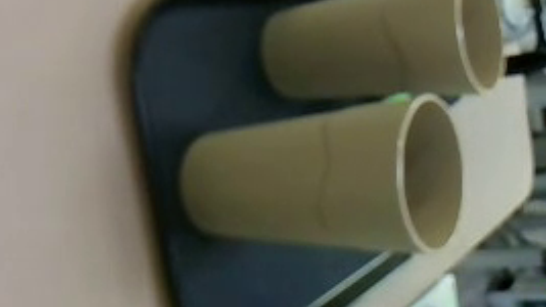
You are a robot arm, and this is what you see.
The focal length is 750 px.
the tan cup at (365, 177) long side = 17 centimetres.
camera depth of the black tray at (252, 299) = 50 centimetres.
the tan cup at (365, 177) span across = 7 centimetres.
